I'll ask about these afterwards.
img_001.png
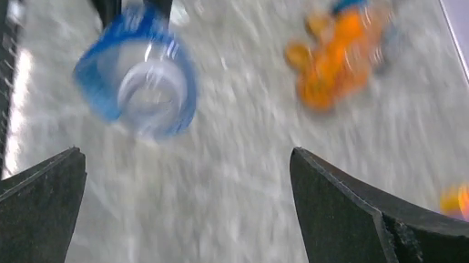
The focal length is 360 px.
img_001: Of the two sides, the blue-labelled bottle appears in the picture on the left.
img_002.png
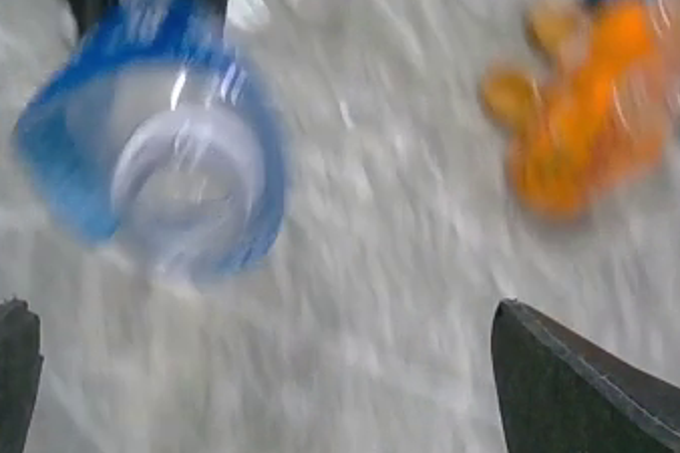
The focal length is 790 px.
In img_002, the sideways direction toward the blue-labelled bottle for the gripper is left.
